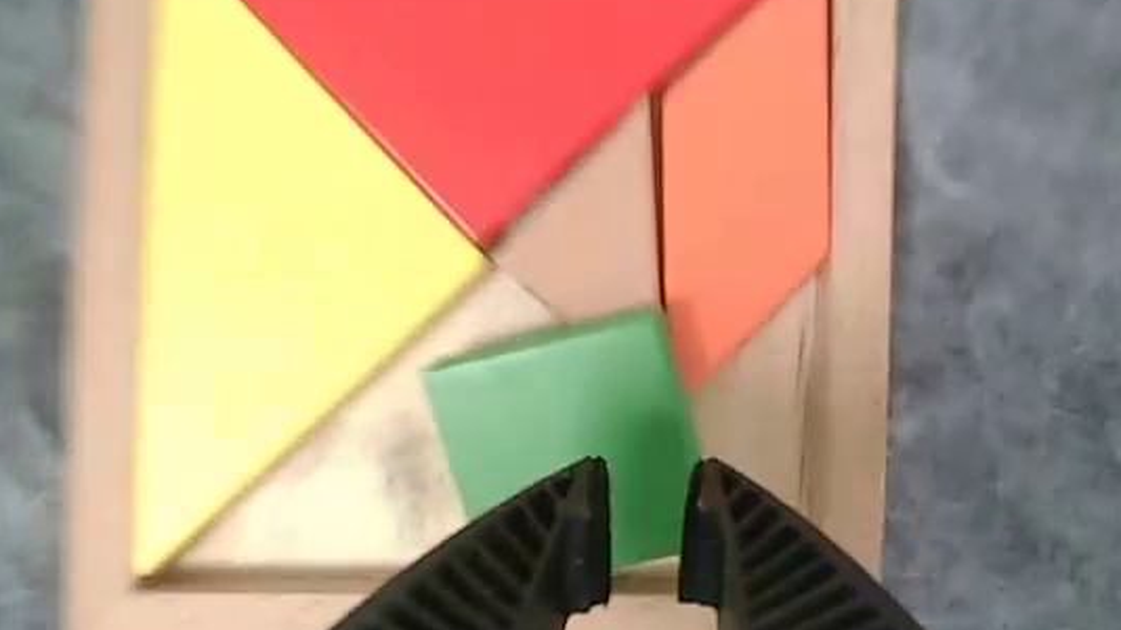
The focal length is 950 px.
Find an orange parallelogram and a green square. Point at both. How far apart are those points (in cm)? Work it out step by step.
Orange parallelogram: pixel (746, 181), depth ≈ 15.3 cm
Green square: pixel (559, 425), depth ≈ 14.5 cm
Difference across the image ≈ 4.8 cm
Depth difference = 15.3 - 14.5 = 0.8 cm
Straight-line distance = sqrt(difference across the image^2 + depth difference^2) = sqrt(4.8^2 + 0.8^2) = 4.9 cm
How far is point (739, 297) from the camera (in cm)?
15.3
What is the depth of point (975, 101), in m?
0.16
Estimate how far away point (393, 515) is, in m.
0.15
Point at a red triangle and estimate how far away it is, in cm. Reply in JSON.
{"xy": [494, 34], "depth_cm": 15.2}
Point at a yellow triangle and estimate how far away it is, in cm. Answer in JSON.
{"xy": [261, 246], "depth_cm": 15.1}
